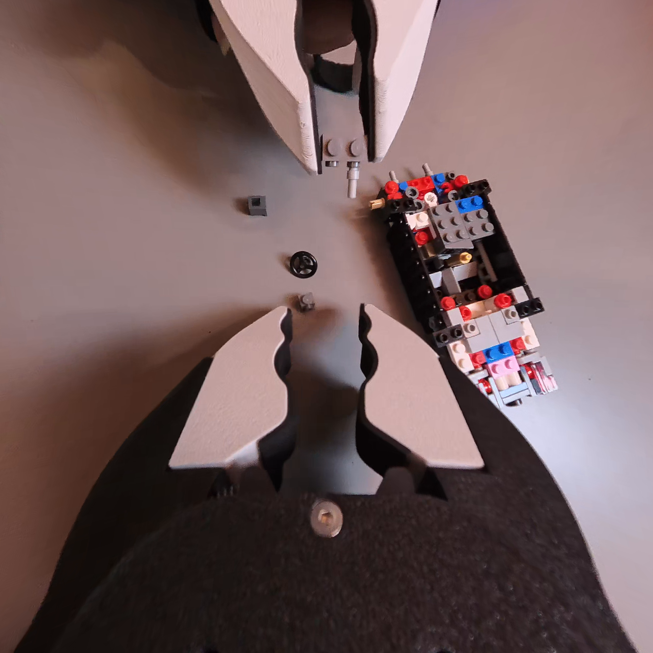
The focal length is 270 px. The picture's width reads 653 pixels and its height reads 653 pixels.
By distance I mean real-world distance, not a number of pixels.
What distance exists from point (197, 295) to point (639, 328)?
275 millimetres

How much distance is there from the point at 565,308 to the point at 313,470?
18.2 centimetres

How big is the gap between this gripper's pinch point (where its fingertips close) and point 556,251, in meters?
0.16

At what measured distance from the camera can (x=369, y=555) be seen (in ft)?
0.15

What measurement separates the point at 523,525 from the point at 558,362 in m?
0.15

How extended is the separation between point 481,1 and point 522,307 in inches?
10.00

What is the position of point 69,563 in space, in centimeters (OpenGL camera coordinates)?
(-4.4, -4.1, -4.7)

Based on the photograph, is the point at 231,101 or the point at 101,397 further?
the point at 231,101

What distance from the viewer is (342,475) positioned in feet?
0.46

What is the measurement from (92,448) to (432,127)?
0.901 feet

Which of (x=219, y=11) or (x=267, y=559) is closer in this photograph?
(x=267, y=559)

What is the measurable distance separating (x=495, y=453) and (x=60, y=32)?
31.2 centimetres

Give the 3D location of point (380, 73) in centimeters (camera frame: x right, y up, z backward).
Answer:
(1.7, 7.7, -8.4)

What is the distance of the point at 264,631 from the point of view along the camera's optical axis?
3.8 cm

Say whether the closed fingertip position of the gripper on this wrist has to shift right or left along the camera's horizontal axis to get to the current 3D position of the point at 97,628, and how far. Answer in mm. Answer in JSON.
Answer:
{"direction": "left", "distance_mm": 32}

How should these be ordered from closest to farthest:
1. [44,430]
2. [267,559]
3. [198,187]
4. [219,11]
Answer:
[267,559] → [219,11] → [44,430] → [198,187]

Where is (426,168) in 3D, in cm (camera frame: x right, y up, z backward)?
(6.2, 9.8, -16.9)

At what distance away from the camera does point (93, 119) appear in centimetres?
16.1

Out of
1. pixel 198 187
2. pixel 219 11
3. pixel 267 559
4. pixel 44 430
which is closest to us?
pixel 267 559

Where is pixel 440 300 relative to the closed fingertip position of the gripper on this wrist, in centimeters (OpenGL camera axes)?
(6.4, 0.6, -0.8)

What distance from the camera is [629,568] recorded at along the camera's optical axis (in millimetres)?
149

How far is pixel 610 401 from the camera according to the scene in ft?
0.54

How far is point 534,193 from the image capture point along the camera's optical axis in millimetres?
187

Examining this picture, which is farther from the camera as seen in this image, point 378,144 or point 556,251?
point 556,251

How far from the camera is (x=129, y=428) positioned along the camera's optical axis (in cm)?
13.5

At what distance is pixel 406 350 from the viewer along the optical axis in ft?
0.32

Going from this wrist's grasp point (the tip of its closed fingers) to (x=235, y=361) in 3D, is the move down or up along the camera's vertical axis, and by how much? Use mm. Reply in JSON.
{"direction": "down", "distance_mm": 20}
